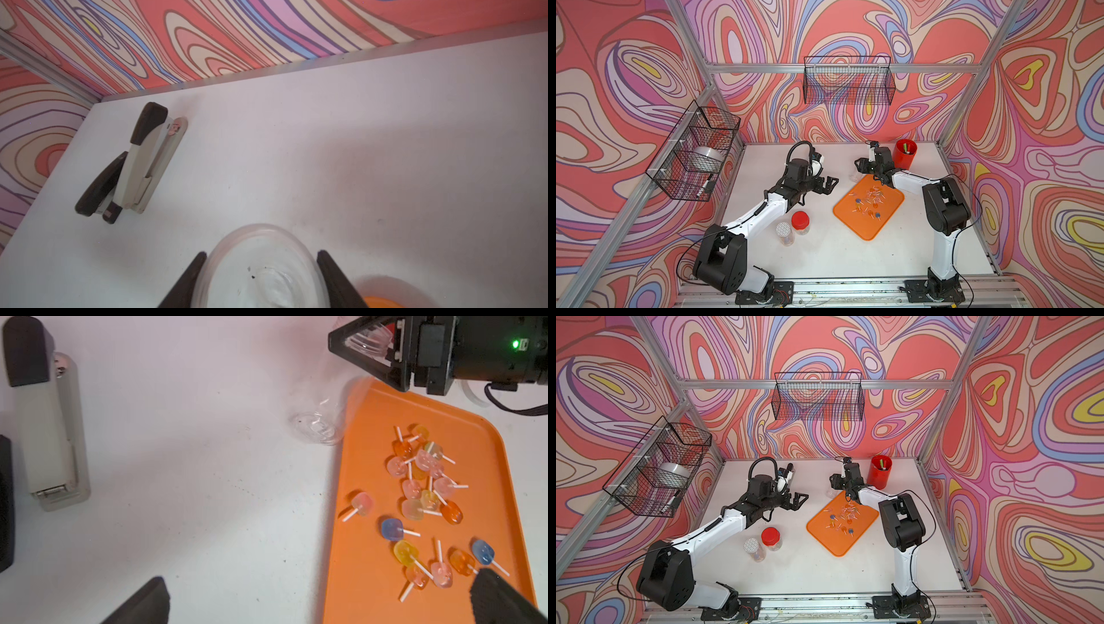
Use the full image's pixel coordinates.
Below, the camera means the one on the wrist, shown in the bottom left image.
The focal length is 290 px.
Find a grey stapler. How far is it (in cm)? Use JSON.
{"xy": [46, 443], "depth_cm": 21.8}
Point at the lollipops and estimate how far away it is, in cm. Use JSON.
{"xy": [426, 498], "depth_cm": 32.2}
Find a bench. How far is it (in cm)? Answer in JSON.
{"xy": [205, 466], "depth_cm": 28.3}
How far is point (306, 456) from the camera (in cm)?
31.7
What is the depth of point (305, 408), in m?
0.347
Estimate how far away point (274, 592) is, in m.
0.248
